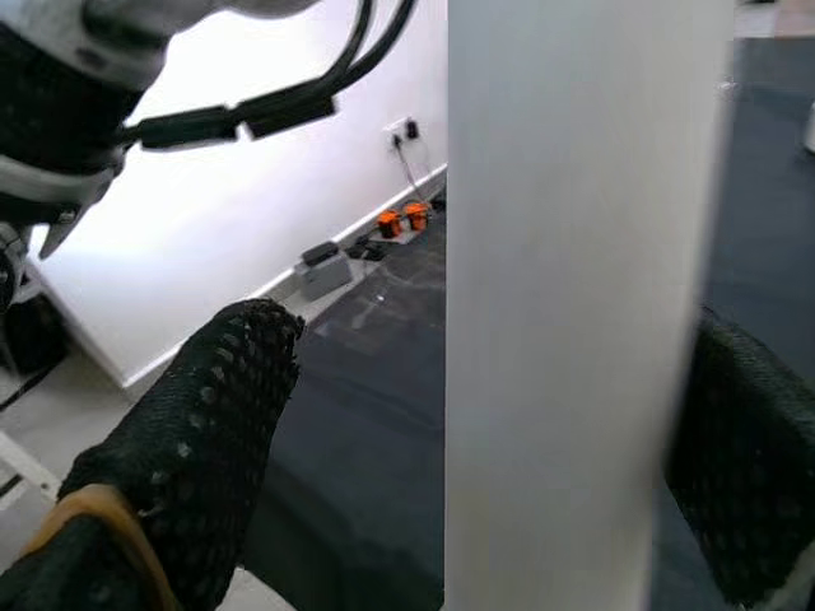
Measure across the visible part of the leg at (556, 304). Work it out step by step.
Physical span ~ 3.4 cm
Opposite edges: (447, 304), (697, 306)
Span in the image = sqrt((697 - 447)**2 + (306 - 304)**2) = 250 px
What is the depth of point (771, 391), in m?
0.063
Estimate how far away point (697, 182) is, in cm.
6.3
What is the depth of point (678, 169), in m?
0.060
